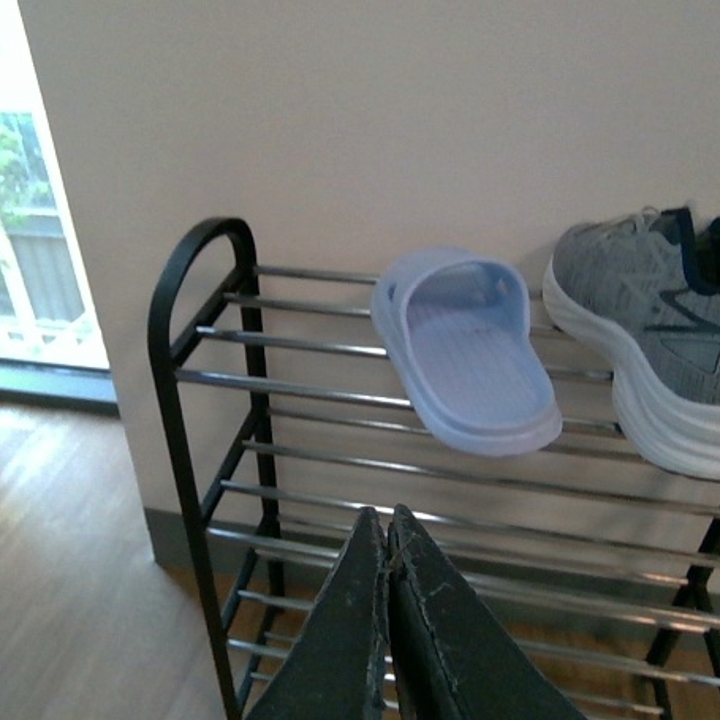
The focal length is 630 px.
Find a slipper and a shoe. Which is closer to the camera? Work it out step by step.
Slipper: at (451, 309), depth ≈ 46.0 cm
Shoe: at (701, 320), depth ≈ 31.0 cm
Compare the depths: 31.0 < 46.0
Closer: shoe
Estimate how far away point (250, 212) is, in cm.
56.1
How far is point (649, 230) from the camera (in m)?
0.372
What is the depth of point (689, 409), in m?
0.316
